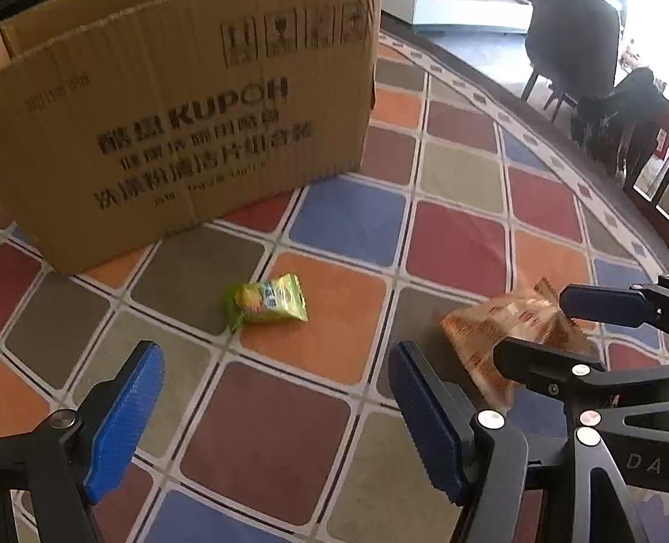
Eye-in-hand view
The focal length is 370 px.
closest between pixel x=7, y=122 and pixel x=397, y=338 ... pixel x=7, y=122
measured distance pixel x=465, y=6 to pixel x=397, y=338 (centimetres) ... 261
pixel x=4, y=425 depth (centimetres) ... 14
